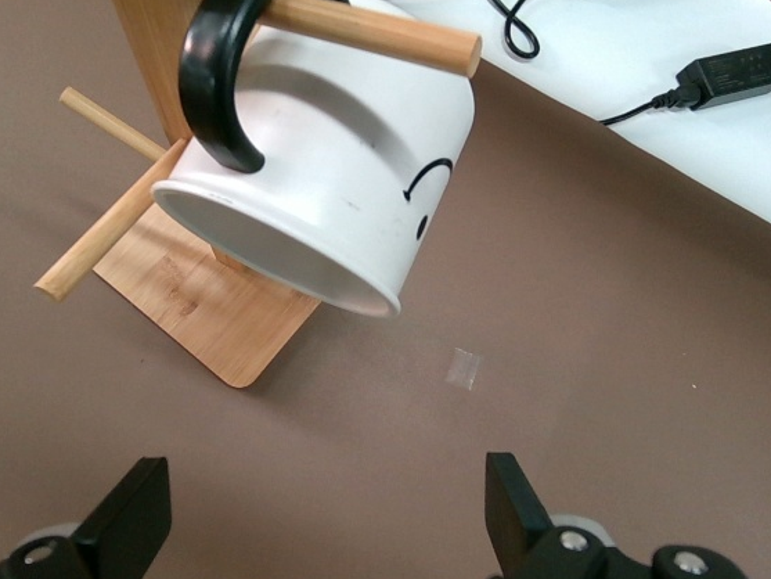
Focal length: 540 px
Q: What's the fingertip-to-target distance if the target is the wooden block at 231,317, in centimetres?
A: 26.6
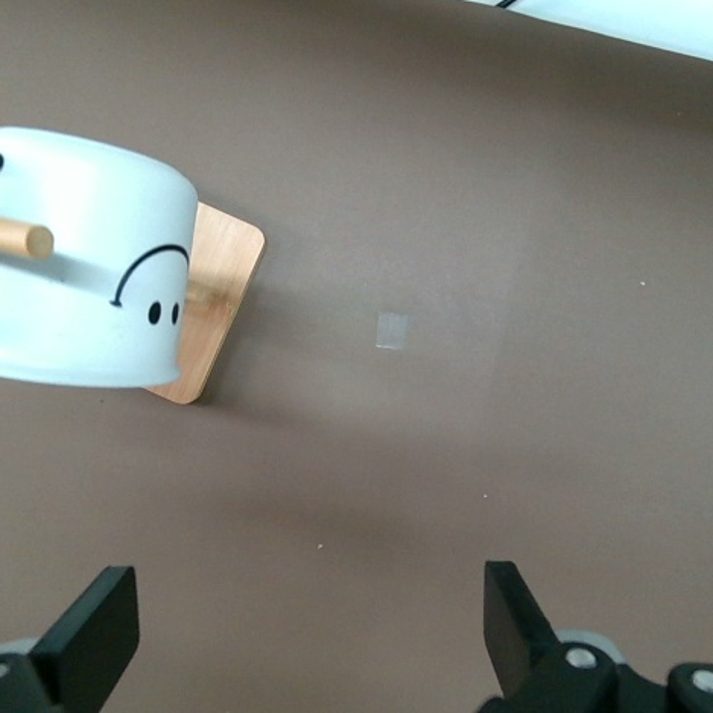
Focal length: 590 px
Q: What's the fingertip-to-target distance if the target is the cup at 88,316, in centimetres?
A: 12.6
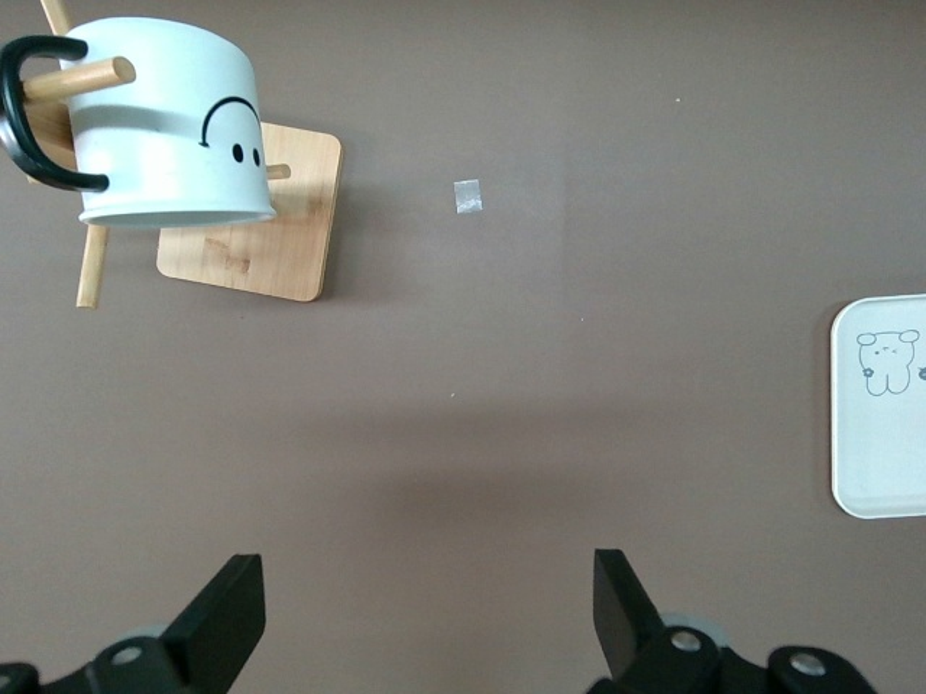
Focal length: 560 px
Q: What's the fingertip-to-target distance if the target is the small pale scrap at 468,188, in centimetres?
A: 43.1
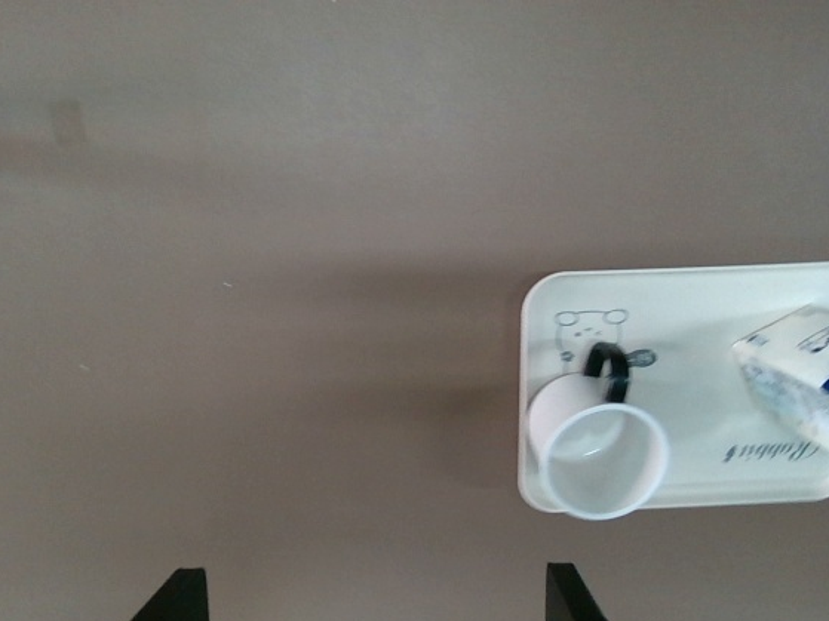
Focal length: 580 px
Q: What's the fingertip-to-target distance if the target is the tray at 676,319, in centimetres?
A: 39.5
